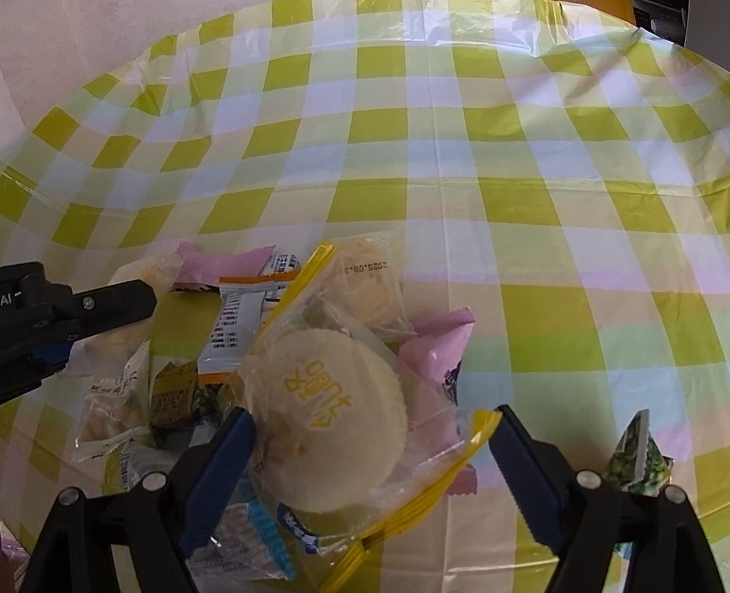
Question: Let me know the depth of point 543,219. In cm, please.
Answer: Approximately 21.7 cm.

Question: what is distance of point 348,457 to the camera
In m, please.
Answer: Around 0.088 m.

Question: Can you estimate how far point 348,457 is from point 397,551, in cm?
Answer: I'd say 6.8 cm.

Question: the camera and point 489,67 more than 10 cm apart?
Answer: yes

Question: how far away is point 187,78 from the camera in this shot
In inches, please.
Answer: Roughly 14.0 in from the viewpoint.

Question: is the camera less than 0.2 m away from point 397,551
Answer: yes

